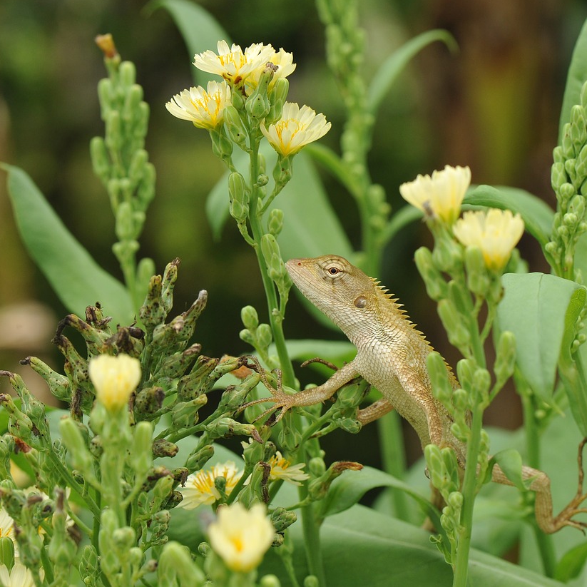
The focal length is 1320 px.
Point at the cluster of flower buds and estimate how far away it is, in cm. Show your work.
Pixel: (123, 161)
Edge pixels: (109, 35), (136, 296)
Apparent size = √((136 − 109)² + (296 − 35)²) = 262 px
Real size ≈ 9.4 cm
Depth = focal length × real size / apparent size = 1320 × 9.4 / 262 = 47.4 cm
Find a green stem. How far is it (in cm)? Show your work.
Pixel: (536, 462)
Edge pixels: (517, 376), (548, 575)
Apparent size = √((548 − 517)² + (575 − 376)²) = 201 px
Real size ≈ 6.8 cm
Depth = focal length × real size / apparent size = 1320 × 6.8 / 201 = 44.7 cm
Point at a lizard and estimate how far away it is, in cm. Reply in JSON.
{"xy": [396, 372], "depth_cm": 43.0}
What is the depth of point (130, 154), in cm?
47.8
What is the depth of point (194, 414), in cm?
35.4
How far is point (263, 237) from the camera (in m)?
0.37
